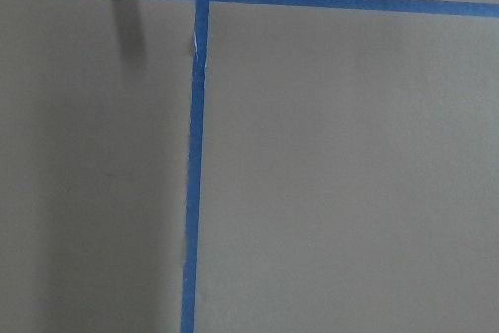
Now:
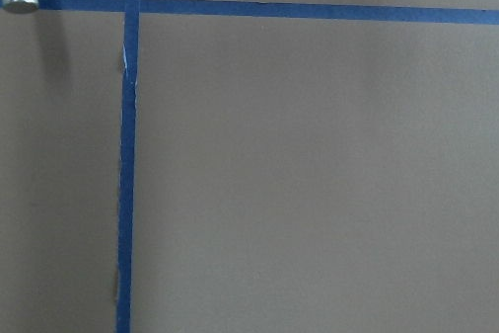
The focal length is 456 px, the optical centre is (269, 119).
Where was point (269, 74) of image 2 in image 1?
[327, 60]
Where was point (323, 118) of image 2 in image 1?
[375, 101]
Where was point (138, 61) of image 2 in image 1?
[207, 46]
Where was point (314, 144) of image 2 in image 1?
[365, 126]
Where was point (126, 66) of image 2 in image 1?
[197, 50]
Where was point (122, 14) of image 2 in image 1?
[194, 2]
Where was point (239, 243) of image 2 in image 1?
[295, 214]
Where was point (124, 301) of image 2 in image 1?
[191, 264]
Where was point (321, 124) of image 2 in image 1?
[373, 108]
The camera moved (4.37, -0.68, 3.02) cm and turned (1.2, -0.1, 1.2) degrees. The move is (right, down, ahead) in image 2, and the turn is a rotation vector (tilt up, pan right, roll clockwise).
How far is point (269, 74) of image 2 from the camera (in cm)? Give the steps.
Match in image 1: (327, 60)
Lens distortion: small
With the camera's turn undone = (327, 60) rotated by (-1.2, 0.1, -1.2) degrees = (327, 68)
Disparity in x = 327 − 269 = 58 px
Pixels from centre = 327 − 269 = 58 px
Depth = (focal length × move right − pixels from centre × move ahead) ÷ disparity = (456 × 4.37 − 58 × 3.02) ÷ 58 = (1992.72 − 175.16) ÷ 58 = 1817.56 ÷ 58 = 31.3 cm
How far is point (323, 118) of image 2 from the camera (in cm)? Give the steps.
Match in image 1: (375, 101)
Lens distortion: small
With the camera's turn undone = (375, 101) rotated by (-1.2, 0.1, -1.2) degrees = (375, 108)
Disparity in x = 375 − 323 = 52 px
Pixels from centre = 375 − 269 = 106 px
Depth = (focal length × move right − pixels from centre × move ahead) ÷ disparity = (456 × 4.37 − 106 × 3.02) ÷ 52 = (1992.72 − 320.12) ÷ 52 = 1672.6 ÷ 52 = 32.2 cm
